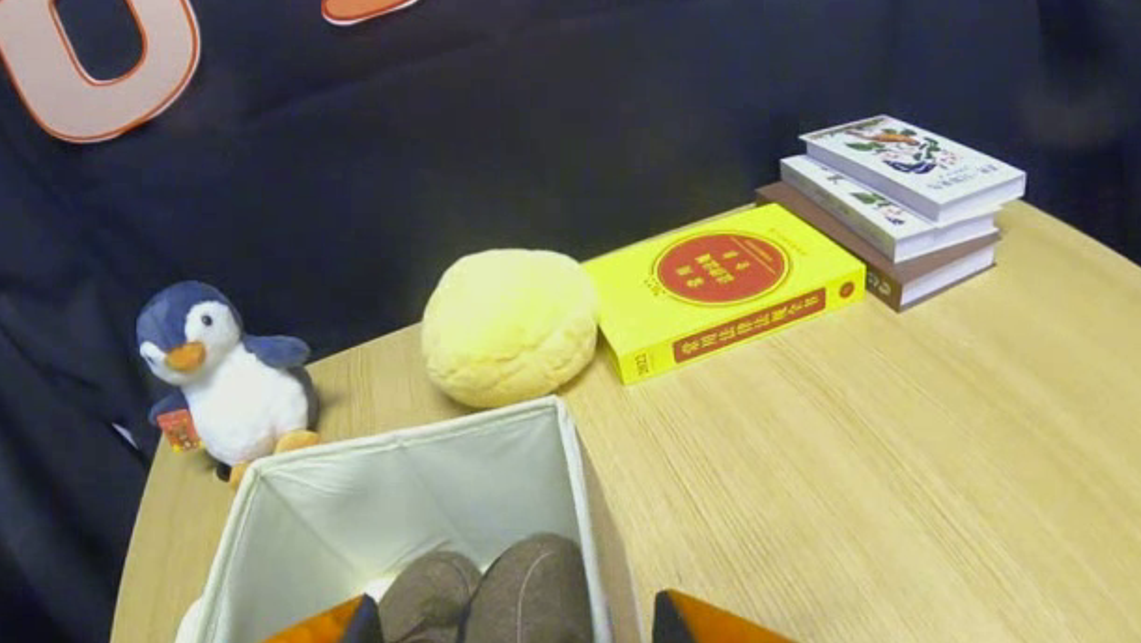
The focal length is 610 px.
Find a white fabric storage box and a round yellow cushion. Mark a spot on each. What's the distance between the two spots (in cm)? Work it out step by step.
White fabric storage box: pixel (352, 513), depth ≈ 36.0 cm
Round yellow cushion: pixel (510, 328), depth ≈ 49.9 cm
Difference in the image plane ≈ 16.9 cm
Depth difference = 49.9 - 36.0 = 13.9 cm
Distance = √(difference in the image plane² + depth difference²) = √(16.9² + 13.9²) = 21.9 cm
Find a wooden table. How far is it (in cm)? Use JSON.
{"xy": [986, 483], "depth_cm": 33.3}
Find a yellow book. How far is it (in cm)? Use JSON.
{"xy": [727, 285], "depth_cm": 56.2}
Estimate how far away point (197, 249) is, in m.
0.725
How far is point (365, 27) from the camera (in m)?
0.570
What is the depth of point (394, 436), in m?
0.322
